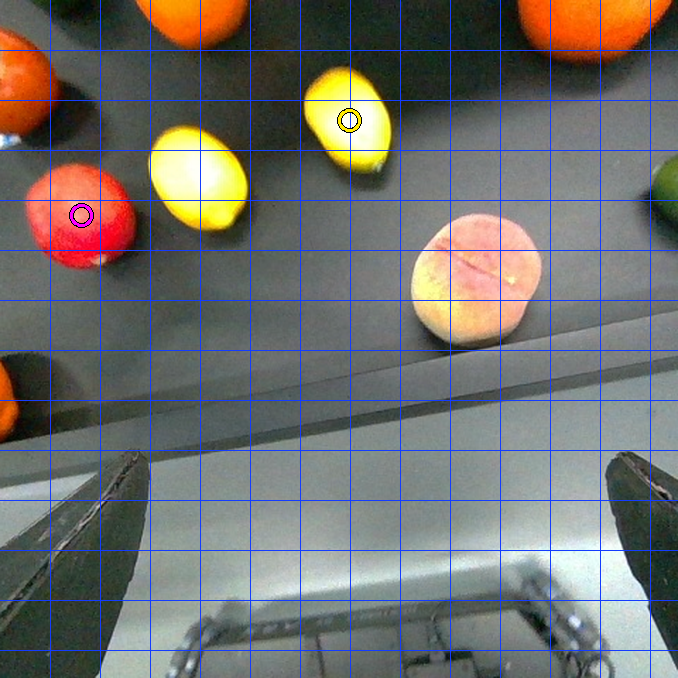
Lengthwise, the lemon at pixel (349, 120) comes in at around 8 cm.
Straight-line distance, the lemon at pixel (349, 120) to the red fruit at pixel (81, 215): 21 cm.
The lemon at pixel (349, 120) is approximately 5 cm in width.
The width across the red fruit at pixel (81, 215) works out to 8 cm.
